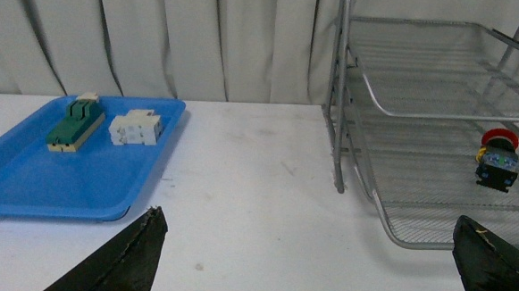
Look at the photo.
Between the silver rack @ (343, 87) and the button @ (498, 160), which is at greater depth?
the silver rack
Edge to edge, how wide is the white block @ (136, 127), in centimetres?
9 centimetres
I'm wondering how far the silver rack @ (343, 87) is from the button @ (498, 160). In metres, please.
0.21 metres
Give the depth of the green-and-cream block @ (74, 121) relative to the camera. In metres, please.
0.63 metres
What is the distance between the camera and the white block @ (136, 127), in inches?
24 inches
